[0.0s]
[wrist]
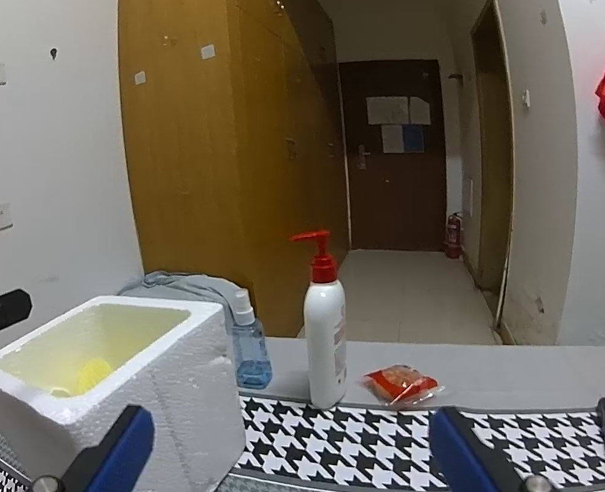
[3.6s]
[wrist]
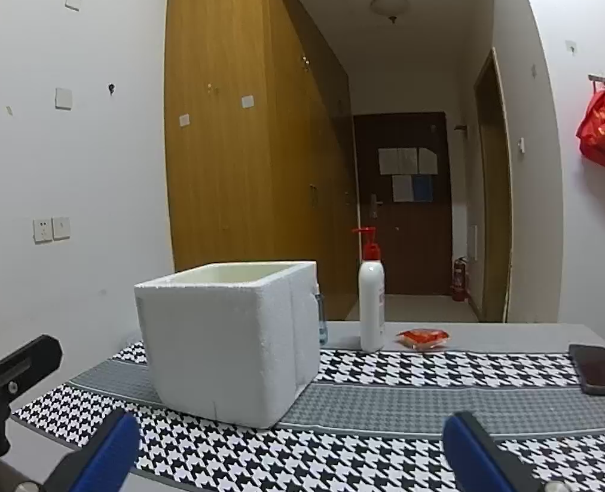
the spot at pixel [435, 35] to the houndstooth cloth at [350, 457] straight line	3.51 m.
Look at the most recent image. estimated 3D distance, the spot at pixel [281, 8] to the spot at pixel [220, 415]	2.18 m.
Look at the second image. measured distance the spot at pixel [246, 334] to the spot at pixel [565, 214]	1.42 m.
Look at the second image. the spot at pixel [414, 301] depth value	3.69 m.
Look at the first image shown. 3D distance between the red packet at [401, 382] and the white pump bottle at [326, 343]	0.11 m.
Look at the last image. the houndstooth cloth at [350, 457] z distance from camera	0.31 m.
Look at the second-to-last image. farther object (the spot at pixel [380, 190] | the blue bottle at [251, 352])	The spot at pixel [380, 190].
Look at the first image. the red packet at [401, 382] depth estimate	0.39 m.
